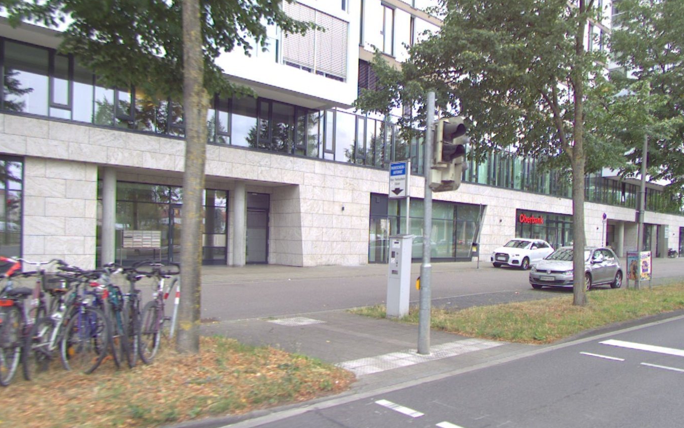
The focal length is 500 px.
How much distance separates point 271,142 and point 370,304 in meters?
11.7

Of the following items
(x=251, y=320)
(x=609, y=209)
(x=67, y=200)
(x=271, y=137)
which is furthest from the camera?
(x=609, y=209)

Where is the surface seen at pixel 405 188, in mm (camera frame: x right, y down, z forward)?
(1336, -509, 10646)

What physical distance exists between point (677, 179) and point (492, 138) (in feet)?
39.0

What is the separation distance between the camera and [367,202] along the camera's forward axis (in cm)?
2520

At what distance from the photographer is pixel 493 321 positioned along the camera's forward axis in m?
8.97

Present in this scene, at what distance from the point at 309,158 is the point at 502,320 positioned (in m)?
15.1

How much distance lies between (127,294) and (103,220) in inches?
522

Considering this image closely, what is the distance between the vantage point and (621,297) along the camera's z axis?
42.9 ft

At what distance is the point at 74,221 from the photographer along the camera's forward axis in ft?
54.7

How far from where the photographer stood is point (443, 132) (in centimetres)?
674

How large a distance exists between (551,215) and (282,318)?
107ft

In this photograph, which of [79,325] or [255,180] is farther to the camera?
[255,180]

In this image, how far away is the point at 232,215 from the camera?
22653mm

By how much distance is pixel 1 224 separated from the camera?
50.8 ft

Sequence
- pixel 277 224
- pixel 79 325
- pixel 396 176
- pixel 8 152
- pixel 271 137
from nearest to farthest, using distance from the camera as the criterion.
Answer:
pixel 79 325
pixel 396 176
pixel 8 152
pixel 271 137
pixel 277 224

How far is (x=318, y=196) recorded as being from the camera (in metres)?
23.1

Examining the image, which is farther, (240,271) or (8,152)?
(240,271)

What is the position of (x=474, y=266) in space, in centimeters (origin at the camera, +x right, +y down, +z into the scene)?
(677, 258, 2585)

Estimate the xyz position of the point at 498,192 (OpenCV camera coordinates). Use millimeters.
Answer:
(10109, -1321, 32953)

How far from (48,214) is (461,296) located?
1329cm

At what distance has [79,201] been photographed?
1677cm

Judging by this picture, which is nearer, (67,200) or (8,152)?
(8,152)
